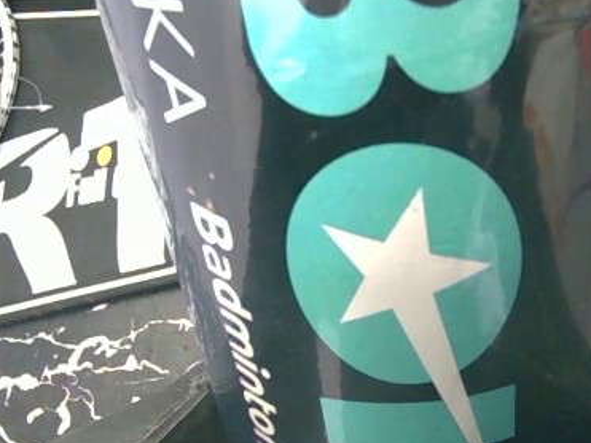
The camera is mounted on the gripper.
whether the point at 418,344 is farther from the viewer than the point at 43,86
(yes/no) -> No.
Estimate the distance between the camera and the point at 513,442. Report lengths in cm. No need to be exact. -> 8
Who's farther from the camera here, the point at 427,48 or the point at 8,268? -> point at 8,268
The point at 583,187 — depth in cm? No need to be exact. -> 7
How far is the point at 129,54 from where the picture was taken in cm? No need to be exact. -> 8
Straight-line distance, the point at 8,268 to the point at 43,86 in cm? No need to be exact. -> 11
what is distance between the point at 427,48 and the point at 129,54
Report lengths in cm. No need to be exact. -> 3
